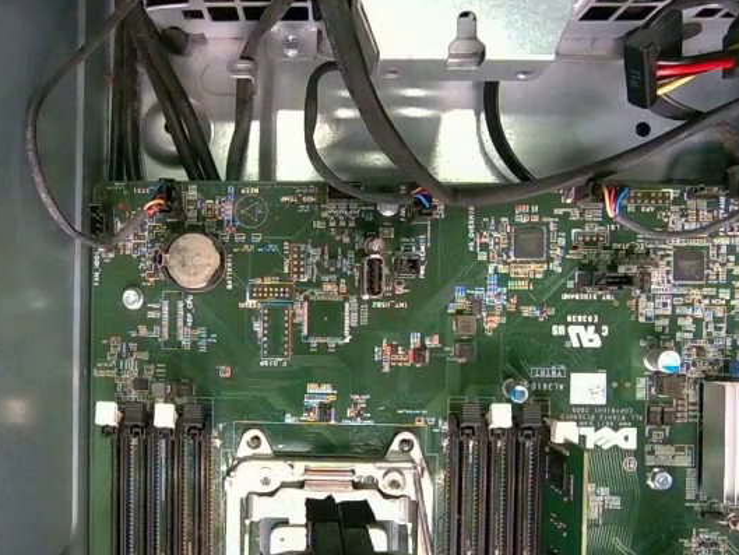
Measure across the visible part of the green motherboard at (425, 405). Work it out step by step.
Real size ≈ 22.6 cm
Opposite edges: (93, 399), (708, 411)
Size in the image = √((708 - 93)² + (411 - 399)²) = 615 px
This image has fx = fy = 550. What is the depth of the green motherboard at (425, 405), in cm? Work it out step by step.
Distance from the camera = focal length × real size / size in the image = 550 × 22.6 / 615 = 20.2 cm
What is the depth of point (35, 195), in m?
0.173
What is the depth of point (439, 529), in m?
0.201
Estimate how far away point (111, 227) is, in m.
0.206
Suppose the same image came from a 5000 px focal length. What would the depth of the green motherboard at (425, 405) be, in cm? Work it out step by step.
Distance from the camera = focal length × real size / size in the image = 5000 × 22.6 / 615 = 183.7 cm
